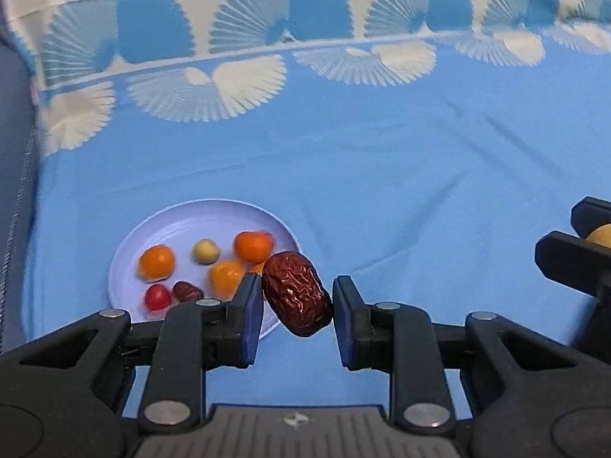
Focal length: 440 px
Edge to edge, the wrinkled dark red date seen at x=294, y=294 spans 1.8cm.
